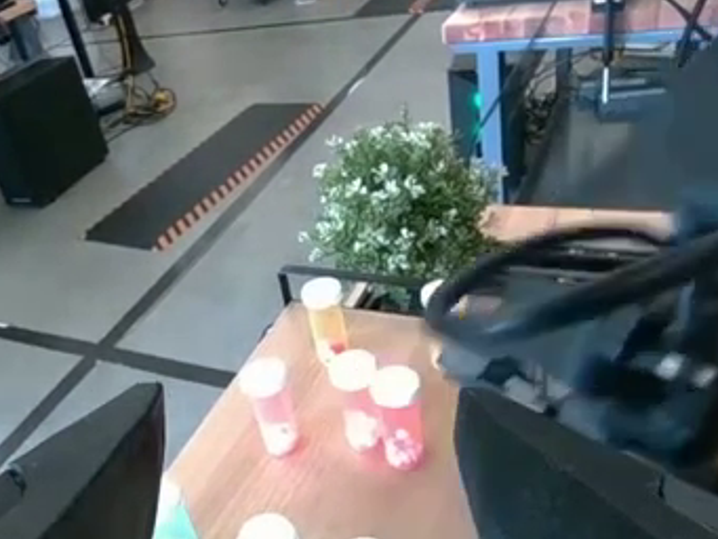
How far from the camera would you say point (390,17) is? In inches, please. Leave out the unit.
186.4

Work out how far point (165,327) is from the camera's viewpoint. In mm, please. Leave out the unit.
2237

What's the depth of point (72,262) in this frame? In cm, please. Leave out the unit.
268.5

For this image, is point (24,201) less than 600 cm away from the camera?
yes

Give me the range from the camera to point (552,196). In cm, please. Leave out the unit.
229.6

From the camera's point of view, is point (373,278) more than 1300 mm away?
no

